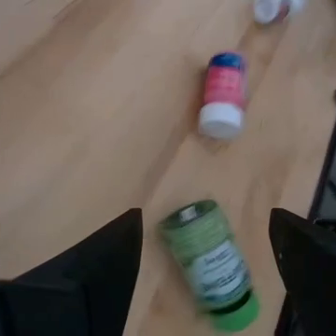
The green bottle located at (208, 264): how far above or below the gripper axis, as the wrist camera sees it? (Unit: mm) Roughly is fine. 85mm down
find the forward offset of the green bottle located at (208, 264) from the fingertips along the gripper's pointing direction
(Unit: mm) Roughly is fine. approx. 88mm
